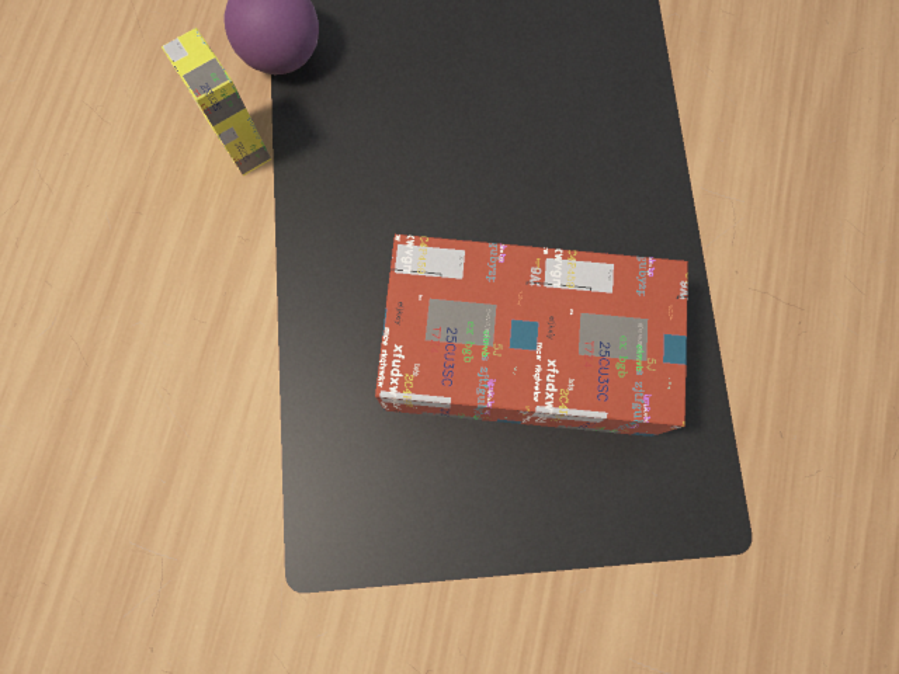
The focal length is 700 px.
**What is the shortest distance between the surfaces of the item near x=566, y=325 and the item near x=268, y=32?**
5.6 inches

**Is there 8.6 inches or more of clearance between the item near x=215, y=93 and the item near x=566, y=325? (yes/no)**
no

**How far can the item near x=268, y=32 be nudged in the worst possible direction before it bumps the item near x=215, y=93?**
0.9 inches

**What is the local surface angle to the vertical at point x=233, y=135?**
0 deg

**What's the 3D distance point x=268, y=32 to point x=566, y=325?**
9.6 inches

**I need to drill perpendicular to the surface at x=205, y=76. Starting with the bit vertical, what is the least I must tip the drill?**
0 deg

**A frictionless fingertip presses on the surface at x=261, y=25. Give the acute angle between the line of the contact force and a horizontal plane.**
52 deg

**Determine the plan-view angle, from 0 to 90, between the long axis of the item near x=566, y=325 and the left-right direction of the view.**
5 deg

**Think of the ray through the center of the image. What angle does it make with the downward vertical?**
13 deg

